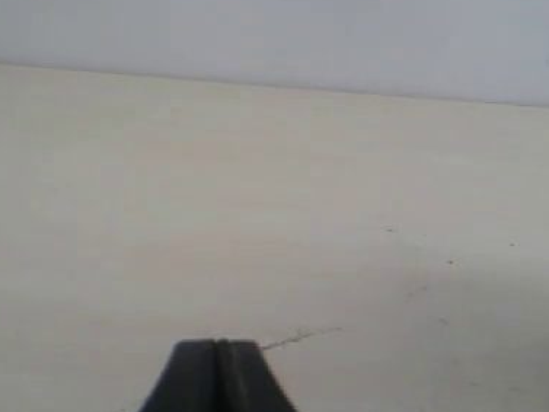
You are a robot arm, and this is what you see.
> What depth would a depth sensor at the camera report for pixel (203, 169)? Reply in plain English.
About 0.543 m from the camera.
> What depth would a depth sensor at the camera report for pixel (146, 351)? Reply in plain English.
About 0.376 m from the camera.
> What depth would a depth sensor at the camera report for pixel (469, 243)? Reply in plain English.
About 0.491 m from the camera.
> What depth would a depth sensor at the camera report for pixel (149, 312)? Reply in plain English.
About 0.402 m from the camera.
